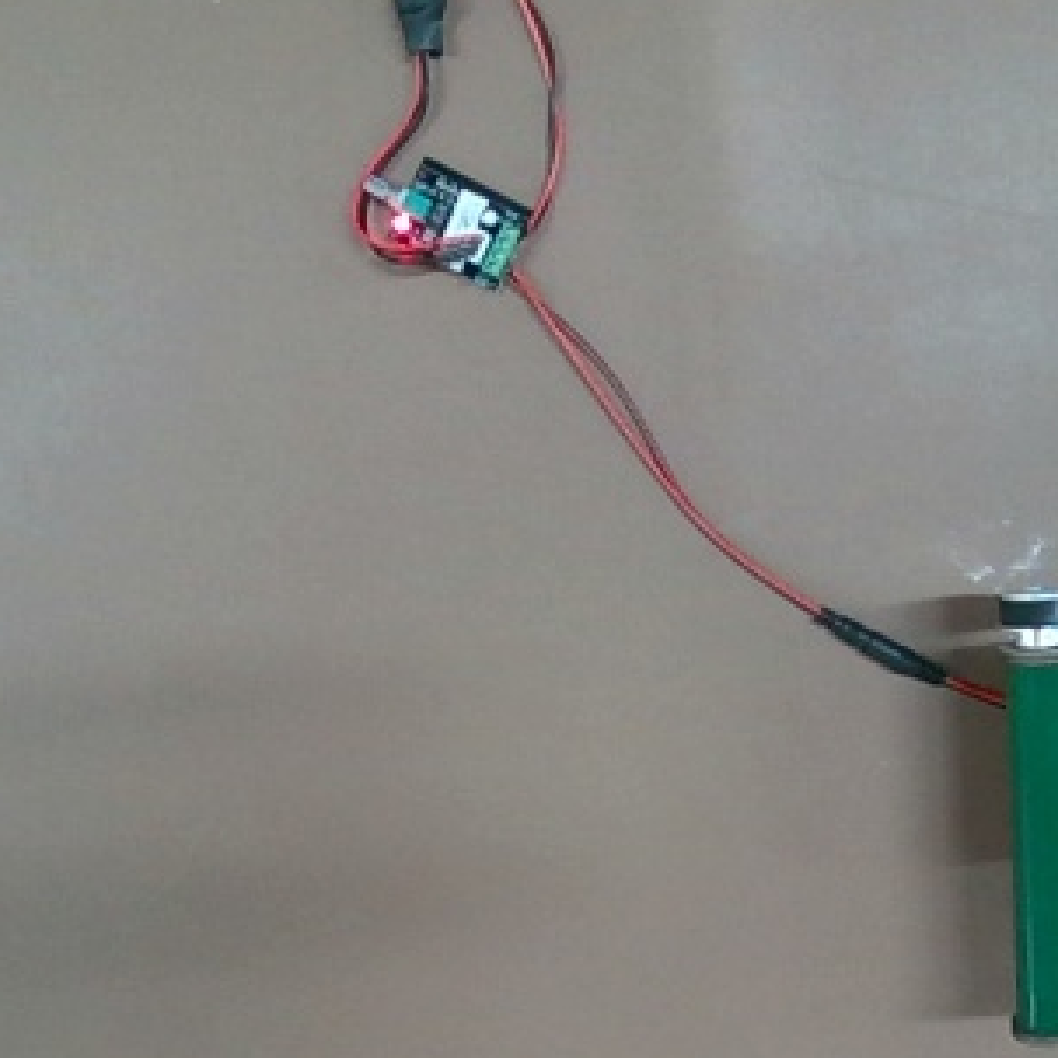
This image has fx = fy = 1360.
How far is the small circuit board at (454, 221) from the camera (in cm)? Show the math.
True size ~ 5.0 cm
Edge pixels: (402, 195), (514, 252)
Size in pixels = sqrt((514 - 402)**2 + (252 - 195)**2) = 126 px
Depth = focal length * true size / size in pixels = 1360 * 5.0 / 126 = 54.0 cm
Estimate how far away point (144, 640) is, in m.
0.59
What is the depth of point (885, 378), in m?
0.55
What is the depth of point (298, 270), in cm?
55.3
